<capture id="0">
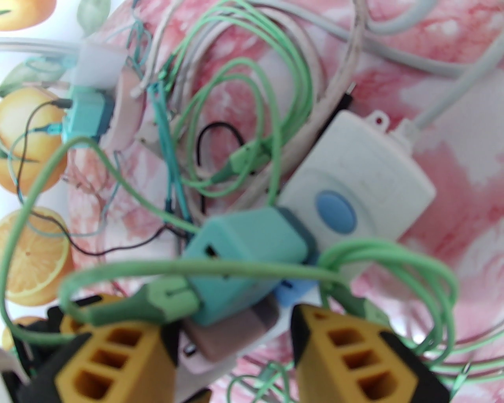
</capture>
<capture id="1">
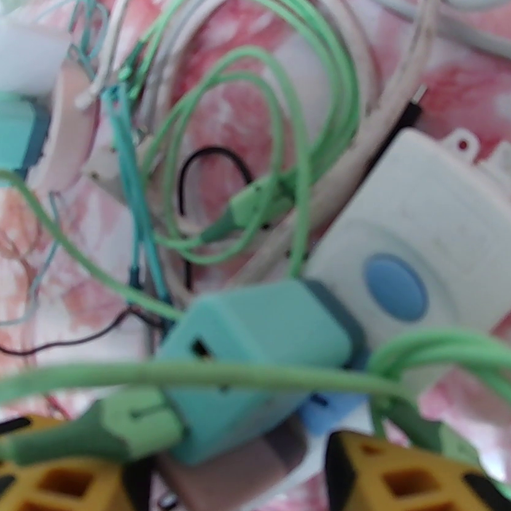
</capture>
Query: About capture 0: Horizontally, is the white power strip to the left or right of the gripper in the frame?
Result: right
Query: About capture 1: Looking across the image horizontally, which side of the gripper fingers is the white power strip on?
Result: right
